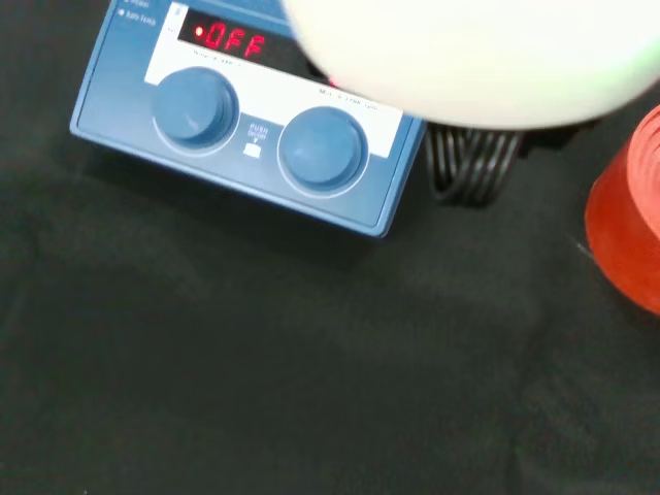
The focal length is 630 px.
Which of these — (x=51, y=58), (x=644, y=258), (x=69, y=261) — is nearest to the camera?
(x=644, y=258)

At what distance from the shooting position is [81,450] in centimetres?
27.5

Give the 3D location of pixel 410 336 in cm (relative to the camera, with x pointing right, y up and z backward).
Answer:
(3.6, -4.1, -28.9)

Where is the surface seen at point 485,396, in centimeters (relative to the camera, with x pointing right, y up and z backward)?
(6.7, -6.5, -27.7)

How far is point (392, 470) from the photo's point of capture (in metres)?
0.267

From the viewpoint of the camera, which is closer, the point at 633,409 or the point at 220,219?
the point at 633,409

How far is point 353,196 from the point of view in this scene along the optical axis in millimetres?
281

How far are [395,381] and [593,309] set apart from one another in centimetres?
9.7

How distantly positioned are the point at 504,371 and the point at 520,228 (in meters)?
0.072

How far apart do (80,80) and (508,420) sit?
0.284 meters

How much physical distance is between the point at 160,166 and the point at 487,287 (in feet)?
0.578

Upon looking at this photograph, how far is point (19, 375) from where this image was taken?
289 millimetres

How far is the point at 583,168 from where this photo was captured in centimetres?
32.0

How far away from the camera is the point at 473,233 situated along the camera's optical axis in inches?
12.11

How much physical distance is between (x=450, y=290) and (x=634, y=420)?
3.72 inches

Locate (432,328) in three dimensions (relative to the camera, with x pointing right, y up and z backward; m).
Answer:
(0.046, -0.037, -0.290)

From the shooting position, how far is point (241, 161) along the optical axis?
11.42 inches

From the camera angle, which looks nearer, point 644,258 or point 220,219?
point 644,258

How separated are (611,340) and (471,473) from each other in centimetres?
8.7

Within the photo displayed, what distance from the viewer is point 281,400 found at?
0.918 feet

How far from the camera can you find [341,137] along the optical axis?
274 millimetres

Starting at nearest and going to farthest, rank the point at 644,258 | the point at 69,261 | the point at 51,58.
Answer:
the point at 644,258, the point at 69,261, the point at 51,58
